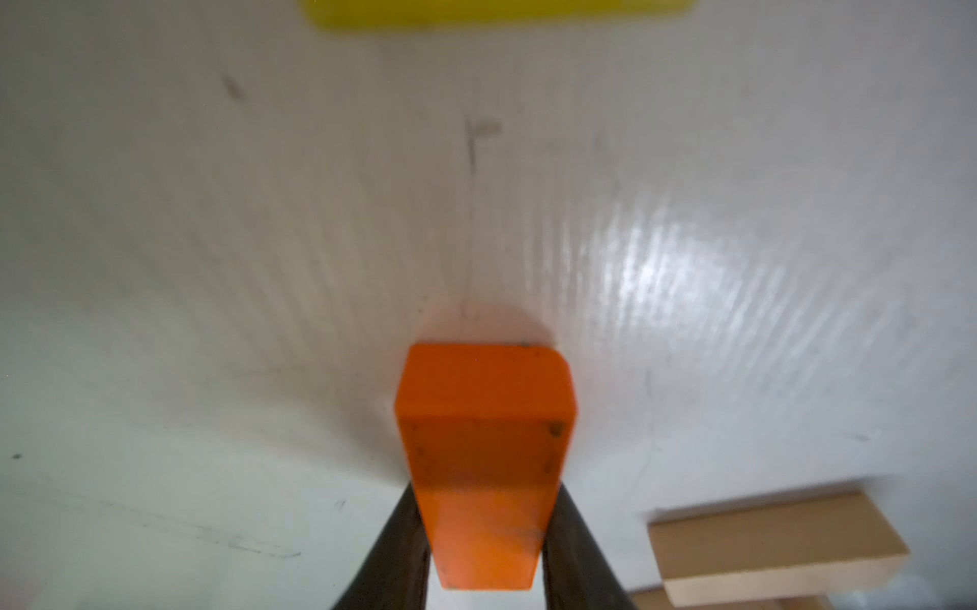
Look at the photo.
The up/down move of the end effector in its own frame that lines it up with the orange block is 1.6 inches up.
The up/down move of the end effector in its own frame that lines it up with the short beige plank at pixel (826, 545) is 0.3 inches down.
The orange block sits 2.3 inches from the camera.
The left/right displacement of the short beige plank at pixel (826, 545) relative to the tool tip is 3.6 inches to the right.
